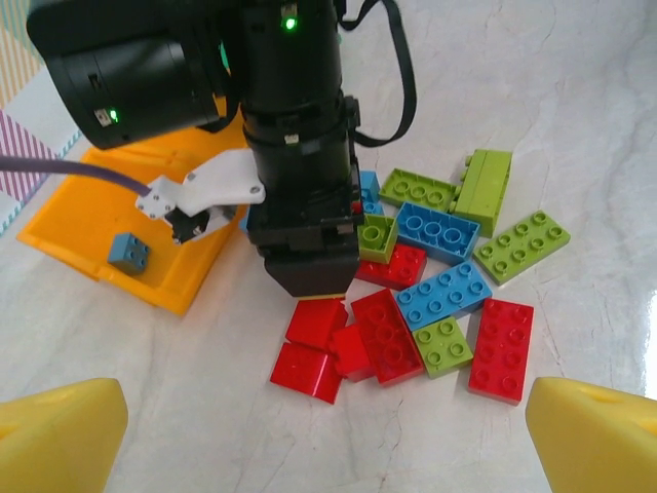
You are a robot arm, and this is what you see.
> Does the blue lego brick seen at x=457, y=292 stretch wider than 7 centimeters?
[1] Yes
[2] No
[2] No
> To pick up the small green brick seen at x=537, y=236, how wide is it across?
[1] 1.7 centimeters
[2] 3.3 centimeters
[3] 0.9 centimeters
[2] 3.3 centimeters
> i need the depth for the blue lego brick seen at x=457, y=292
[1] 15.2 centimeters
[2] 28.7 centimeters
[2] 28.7 centimeters
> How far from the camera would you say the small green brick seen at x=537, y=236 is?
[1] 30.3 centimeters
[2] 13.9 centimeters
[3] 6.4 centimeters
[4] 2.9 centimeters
[1] 30.3 centimeters
